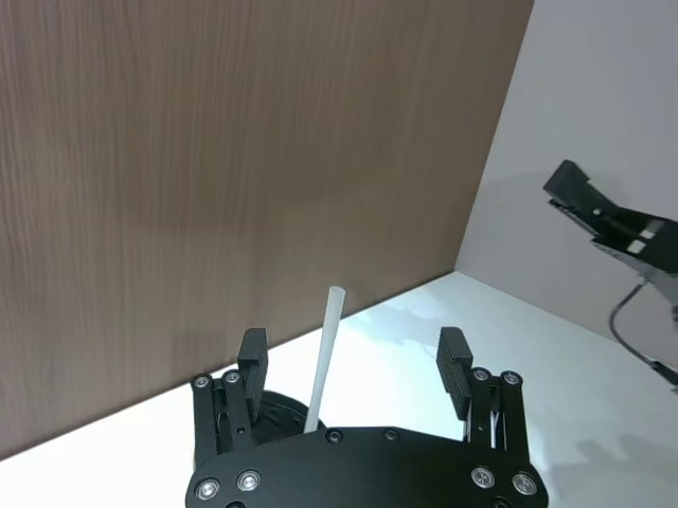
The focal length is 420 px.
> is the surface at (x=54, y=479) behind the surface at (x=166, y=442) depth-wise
Nope
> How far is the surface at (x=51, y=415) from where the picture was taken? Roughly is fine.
About 34 cm
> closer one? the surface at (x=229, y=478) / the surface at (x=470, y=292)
The surface at (x=229, y=478)
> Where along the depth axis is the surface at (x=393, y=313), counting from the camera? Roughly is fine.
About 67 cm
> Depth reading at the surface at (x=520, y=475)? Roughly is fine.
About 11 cm
